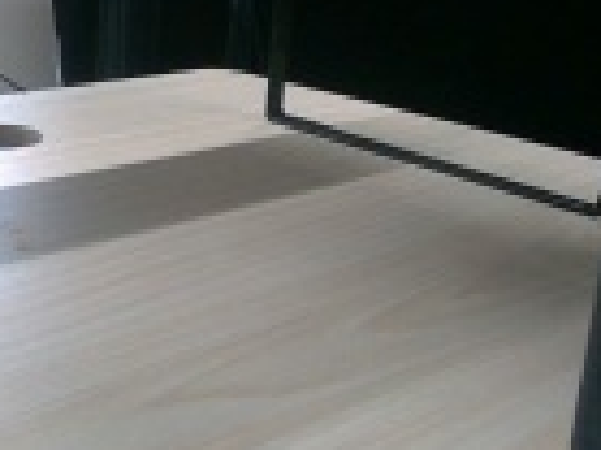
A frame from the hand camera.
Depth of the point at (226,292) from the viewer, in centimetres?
about 34.0 centimetres
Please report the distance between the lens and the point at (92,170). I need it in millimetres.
about 460 millimetres
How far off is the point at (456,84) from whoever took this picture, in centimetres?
about 107.2 centimetres
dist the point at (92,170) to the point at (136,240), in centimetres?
about 9.6 centimetres
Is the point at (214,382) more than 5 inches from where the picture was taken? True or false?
true
